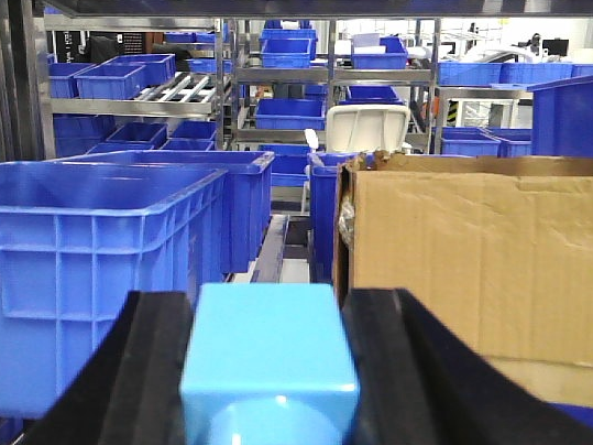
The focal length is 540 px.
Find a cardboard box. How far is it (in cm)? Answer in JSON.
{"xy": [503, 243], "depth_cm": 47.5}
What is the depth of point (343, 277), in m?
0.537
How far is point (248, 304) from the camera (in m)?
0.109
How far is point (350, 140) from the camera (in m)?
2.699
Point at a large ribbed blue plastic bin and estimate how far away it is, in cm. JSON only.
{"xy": [31, 251], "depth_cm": 40.0}
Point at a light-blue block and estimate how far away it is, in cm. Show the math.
Pixel: (268, 389)
Endpoints: (183, 373), (355, 373)
Span in the image = 355 - 183 = 172 px
Actual span: about 2.8 cm
Distance from the camera = focal length * actual span / span in the image = 540 * 2.8 / 172 = 8.8 cm
